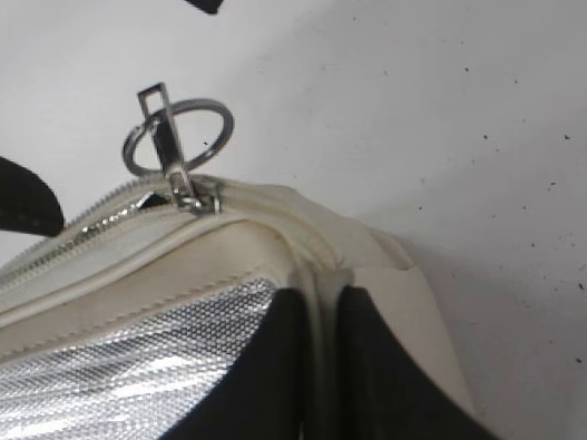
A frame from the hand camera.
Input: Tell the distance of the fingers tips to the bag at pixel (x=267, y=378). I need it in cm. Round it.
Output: 4 cm
